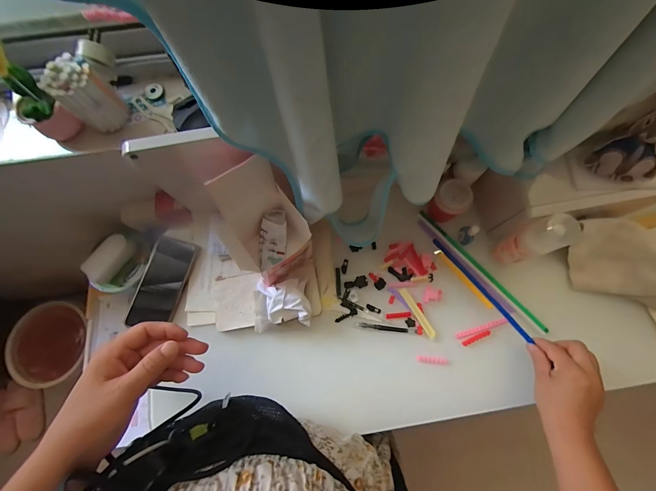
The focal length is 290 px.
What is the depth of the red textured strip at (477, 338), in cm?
47.7
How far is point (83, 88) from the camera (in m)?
0.341
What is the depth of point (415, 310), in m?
0.484
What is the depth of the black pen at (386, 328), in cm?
48.2
